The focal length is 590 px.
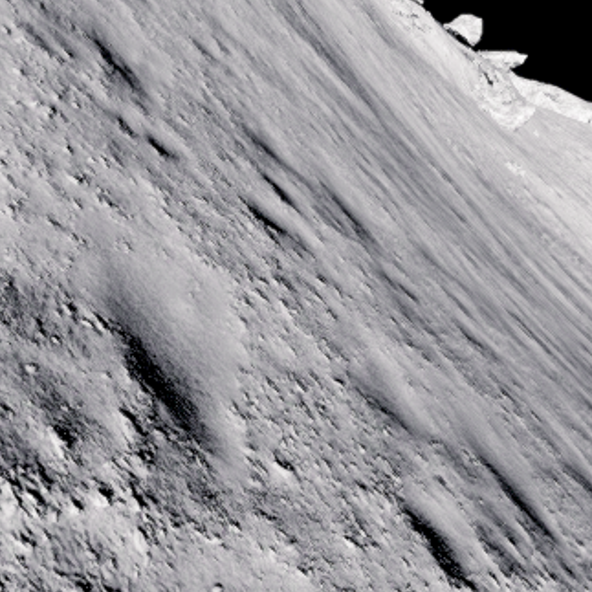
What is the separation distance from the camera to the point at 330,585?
339cm

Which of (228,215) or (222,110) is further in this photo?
(222,110)

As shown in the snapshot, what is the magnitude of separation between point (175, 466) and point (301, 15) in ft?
63.8

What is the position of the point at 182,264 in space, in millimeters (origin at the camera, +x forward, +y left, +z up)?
(4321, 862, 244)

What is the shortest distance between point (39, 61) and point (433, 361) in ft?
16.9

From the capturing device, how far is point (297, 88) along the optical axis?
39.7 ft

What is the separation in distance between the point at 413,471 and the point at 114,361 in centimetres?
273

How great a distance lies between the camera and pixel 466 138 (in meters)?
35.8

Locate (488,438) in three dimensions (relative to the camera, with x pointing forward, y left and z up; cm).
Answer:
(657, -190, -141)

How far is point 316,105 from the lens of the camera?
40.7 feet

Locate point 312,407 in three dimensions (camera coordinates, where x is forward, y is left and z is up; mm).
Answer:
(4405, -90, -779)

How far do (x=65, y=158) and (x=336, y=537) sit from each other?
10.1ft

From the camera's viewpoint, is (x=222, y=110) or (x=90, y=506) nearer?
(x=90, y=506)

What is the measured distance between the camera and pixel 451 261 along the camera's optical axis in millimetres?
11814

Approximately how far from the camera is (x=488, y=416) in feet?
23.1

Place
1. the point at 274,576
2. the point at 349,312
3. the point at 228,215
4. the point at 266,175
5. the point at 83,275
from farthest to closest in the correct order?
the point at 266,175, the point at 349,312, the point at 228,215, the point at 83,275, the point at 274,576

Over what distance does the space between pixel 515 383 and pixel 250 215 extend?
198 inches

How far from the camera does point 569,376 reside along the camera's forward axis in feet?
39.9

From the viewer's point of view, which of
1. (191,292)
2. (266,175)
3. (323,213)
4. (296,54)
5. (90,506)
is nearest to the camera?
(90,506)

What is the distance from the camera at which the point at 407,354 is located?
6509mm

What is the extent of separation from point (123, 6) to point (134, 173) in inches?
157

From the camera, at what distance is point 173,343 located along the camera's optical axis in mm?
3646

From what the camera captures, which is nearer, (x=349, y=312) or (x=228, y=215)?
(x=228, y=215)
